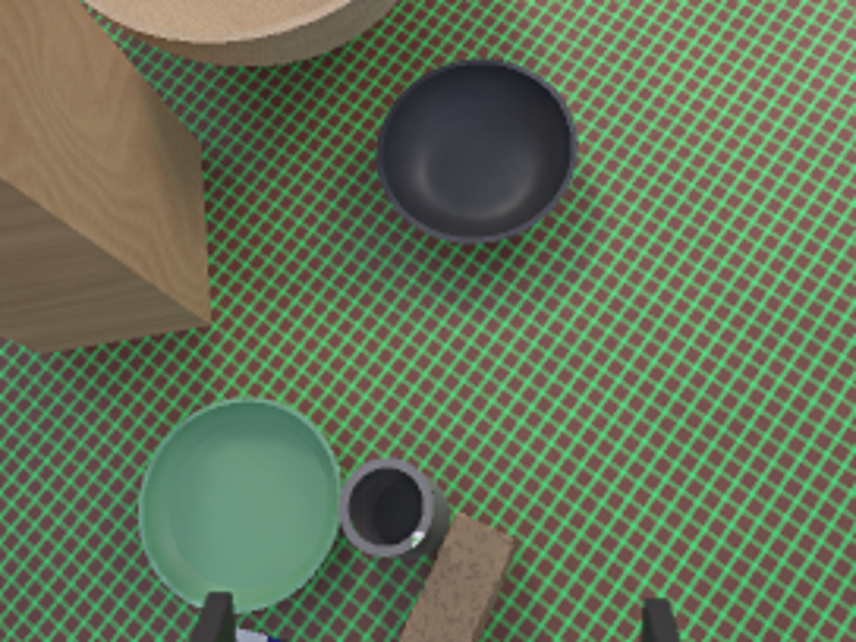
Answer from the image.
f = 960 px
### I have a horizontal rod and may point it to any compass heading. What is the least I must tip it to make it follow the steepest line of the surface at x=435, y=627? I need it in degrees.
0

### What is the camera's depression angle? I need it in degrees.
73

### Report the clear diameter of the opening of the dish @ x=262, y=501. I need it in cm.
8.9

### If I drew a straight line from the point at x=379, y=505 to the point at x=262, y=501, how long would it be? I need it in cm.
5.4

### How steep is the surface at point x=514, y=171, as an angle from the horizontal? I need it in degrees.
2

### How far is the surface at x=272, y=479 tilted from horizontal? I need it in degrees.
0

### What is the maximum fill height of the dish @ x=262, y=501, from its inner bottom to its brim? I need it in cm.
1.3

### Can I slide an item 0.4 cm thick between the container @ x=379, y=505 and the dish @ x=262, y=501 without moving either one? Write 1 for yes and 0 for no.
1

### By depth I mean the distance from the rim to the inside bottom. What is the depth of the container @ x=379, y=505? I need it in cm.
5.1

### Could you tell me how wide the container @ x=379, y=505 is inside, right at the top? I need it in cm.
3.1

